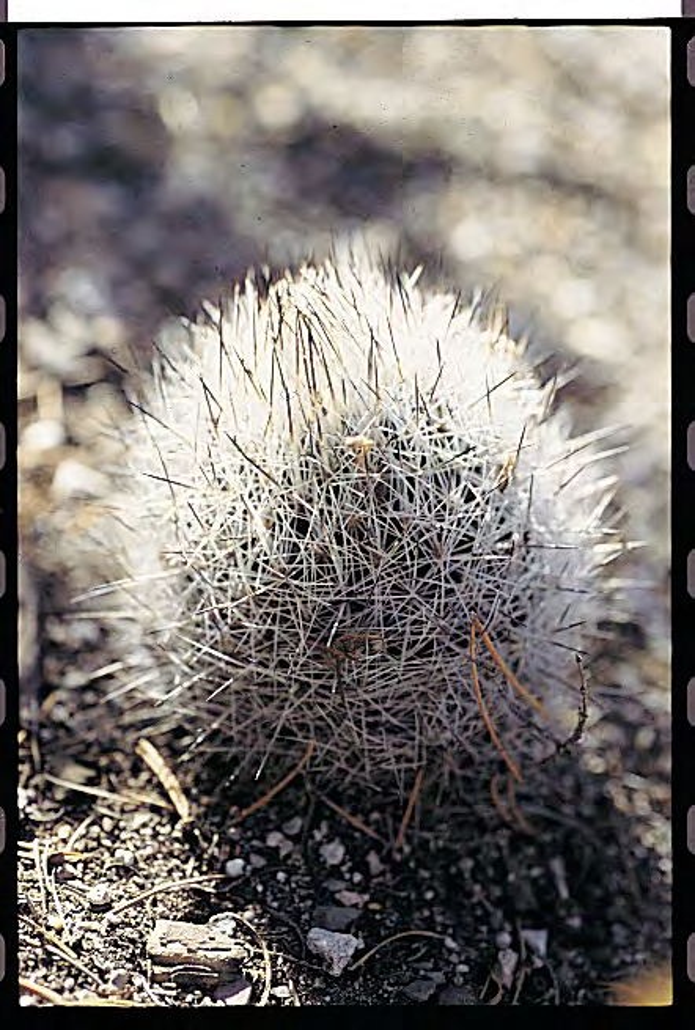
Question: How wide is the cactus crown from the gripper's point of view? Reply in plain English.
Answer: My estimate is 7.2cm.

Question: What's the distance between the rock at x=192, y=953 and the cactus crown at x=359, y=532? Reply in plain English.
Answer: It comes to 6.3cm.

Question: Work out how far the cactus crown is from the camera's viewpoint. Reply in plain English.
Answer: I'd say 21.8cm.

